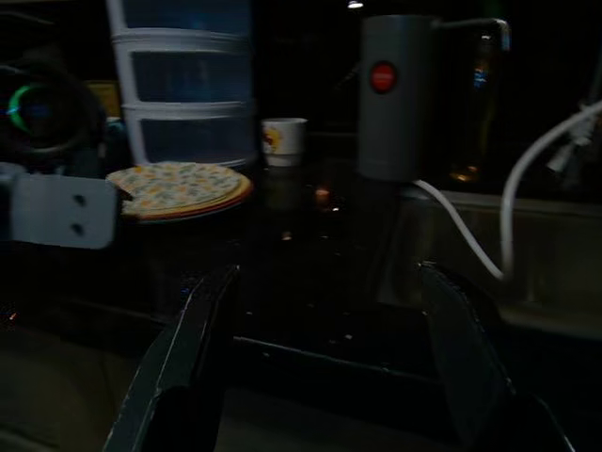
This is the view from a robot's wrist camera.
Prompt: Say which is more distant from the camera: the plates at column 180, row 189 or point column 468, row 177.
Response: point column 468, row 177

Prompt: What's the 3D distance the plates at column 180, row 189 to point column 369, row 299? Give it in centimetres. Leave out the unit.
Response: 29.9

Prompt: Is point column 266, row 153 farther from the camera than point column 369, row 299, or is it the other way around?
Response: point column 266, row 153

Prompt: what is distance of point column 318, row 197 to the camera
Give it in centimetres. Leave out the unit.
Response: 54.8

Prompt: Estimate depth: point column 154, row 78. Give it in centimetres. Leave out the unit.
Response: 60.2

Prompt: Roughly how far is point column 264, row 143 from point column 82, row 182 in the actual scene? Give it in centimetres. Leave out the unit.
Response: 46.8

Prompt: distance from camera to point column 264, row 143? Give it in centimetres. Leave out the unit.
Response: 70.2

